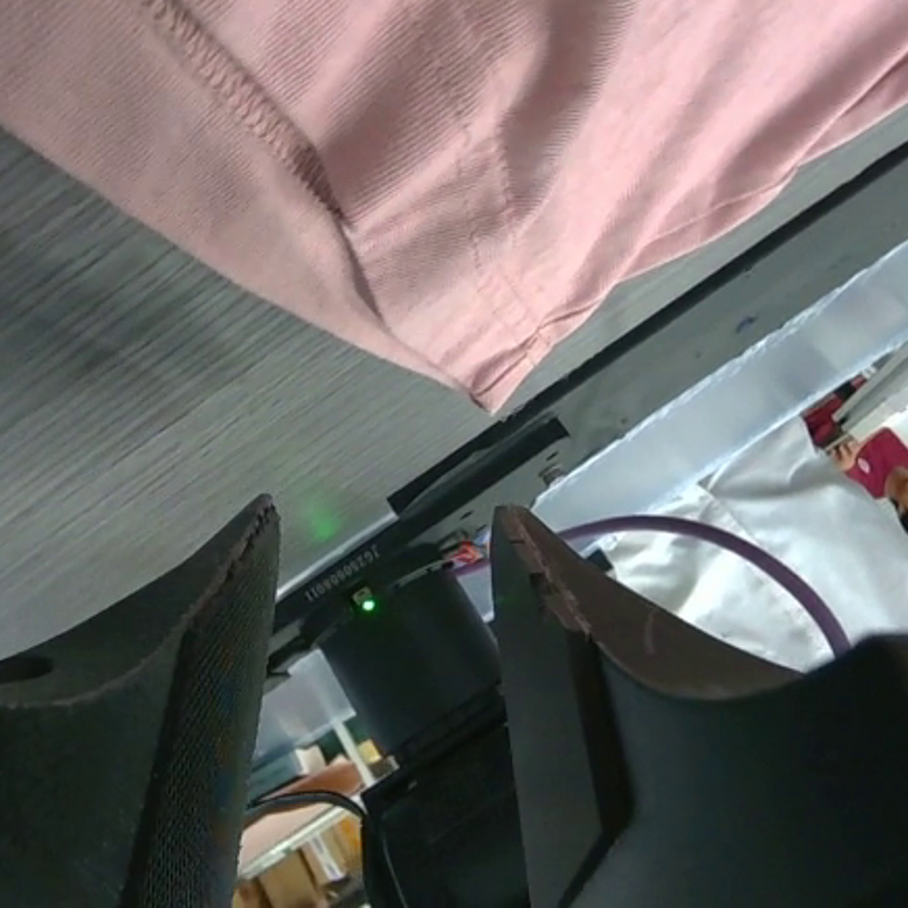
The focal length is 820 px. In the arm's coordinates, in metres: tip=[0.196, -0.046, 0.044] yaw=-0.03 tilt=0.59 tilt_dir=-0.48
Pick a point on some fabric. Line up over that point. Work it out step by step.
Fabric: pixel (430, 125)
Spot straight below the gripper: (286, 360)
Error right in the picture ≈ 0.025 m
Error up in the picture ≈ 0.057 m
Picture right, in the arm's axes = (cos(yaw), sin(yaw)) = (cos(-0.03), sin(-0.03)) = (1.000, -0.030)
Picture up, in the arm's axes = (-sin(yaw), cos(yaw)) = (0.030, 1.000)
Move = error right × picture right + error up × picture up = 0.025 × (1.000, -0.030) + 0.057 × (0.030, 1.000) = (0.027, 0.056) m
Target = tip + move = (0.196, -0.046) + (0.027, 0.056) = (0.223, 0.010) m
Distance to move = √(0.027² + 0.056²) = 0.062 m
Lined up before moving (within 0.02 m)? 0.062 ≥ 0.02, so no
